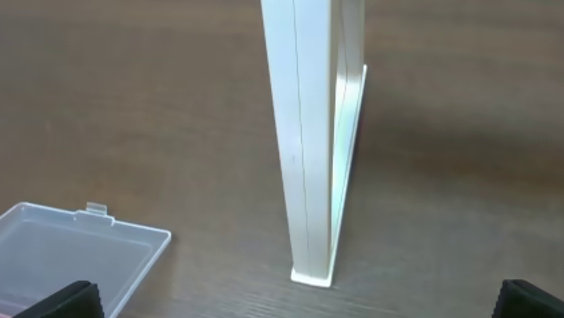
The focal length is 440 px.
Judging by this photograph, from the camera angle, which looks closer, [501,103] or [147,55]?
[501,103]

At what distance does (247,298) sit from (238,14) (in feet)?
0.82

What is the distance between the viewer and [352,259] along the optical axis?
28.8 centimetres

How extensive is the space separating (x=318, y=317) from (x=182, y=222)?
0.12m

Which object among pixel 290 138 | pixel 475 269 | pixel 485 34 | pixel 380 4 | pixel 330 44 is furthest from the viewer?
pixel 380 4

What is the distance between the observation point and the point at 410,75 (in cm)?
34.5

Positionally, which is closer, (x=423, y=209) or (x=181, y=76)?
(x=423, y=209)

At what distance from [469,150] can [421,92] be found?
0.06 metres

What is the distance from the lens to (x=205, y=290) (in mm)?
293

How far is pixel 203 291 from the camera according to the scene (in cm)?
29.3

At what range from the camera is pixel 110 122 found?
363 millimetres

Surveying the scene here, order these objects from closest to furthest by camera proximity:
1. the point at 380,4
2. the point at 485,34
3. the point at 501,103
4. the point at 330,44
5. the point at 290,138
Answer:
the point at 330,44
the point at 290,138
the point at 501,103
the point at 485,34
the point at 380,4

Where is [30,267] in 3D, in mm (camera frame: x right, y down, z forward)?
(-160, 69, 284)

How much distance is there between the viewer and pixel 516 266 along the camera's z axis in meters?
0.27

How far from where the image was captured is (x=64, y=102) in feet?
1.25

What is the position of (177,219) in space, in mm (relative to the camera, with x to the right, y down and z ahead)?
(-75, 44, 318)

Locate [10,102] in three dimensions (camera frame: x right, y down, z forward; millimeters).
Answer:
(-237, -50, 388)

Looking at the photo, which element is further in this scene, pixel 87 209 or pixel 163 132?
pixel 163 132

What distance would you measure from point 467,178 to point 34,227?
31.1cm

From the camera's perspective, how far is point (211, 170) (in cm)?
33.2

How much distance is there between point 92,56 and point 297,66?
316 mm

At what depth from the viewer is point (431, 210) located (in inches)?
11.62

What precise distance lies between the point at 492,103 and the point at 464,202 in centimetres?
8.5
